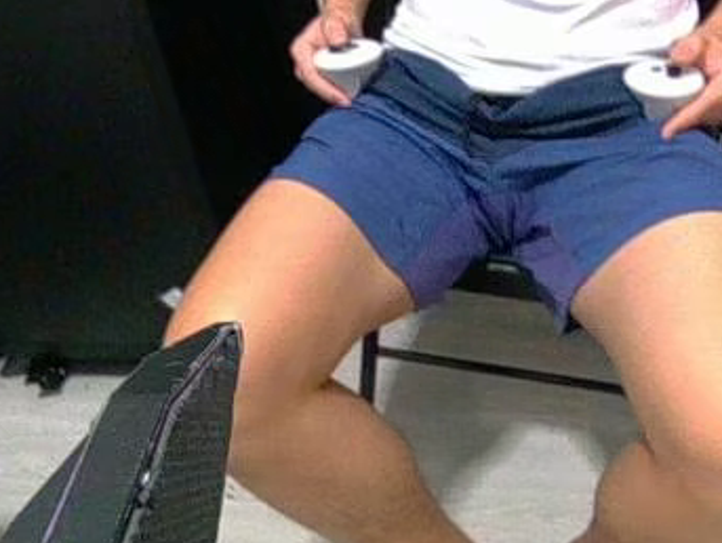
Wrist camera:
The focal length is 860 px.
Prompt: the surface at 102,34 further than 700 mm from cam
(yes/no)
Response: Yes.

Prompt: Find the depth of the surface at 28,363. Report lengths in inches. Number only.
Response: 55.1

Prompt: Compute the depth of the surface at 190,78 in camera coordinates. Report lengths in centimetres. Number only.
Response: 101.3

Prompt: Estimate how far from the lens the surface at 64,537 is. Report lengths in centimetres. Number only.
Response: 7.8

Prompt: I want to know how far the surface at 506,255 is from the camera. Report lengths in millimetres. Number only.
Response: 827

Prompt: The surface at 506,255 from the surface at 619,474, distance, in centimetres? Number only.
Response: 23.9

